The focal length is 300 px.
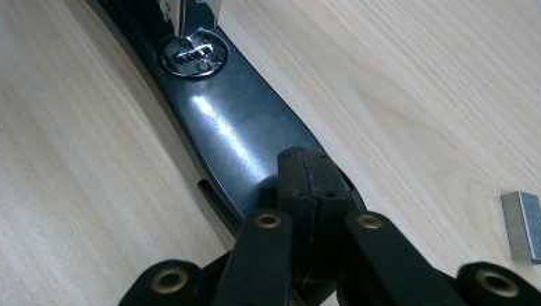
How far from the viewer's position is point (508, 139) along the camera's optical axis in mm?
178

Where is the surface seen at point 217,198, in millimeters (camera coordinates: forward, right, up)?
(115, -20, -17)

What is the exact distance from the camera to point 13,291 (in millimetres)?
94

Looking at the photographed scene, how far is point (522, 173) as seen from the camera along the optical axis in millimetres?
170

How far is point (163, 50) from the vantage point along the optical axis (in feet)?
0.411

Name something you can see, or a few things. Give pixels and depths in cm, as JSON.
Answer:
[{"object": "round metal anvil", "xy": [196, 56], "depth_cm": 12.7}, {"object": "chrome staple magazine", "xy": [188, 4], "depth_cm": 11.8}]

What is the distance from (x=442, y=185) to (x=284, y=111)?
0.092 metres

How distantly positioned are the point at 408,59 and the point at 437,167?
2.84 inches

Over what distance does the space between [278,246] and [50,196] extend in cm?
9.1

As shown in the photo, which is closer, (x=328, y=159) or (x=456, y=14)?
(x=328, y=159)

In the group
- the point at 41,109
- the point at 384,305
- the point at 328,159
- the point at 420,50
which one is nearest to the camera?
the point at 384,305

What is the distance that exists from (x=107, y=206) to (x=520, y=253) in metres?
0.184

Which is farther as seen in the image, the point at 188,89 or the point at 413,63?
the point at 413,63

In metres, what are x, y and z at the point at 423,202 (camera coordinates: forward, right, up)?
(0.145, 0.074, -0.024)

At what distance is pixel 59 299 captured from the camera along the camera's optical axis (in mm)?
96

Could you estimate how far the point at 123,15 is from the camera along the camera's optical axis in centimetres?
13.2

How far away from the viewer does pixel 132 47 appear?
0.130 metres

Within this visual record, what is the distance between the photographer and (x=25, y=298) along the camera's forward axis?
3.69 inches
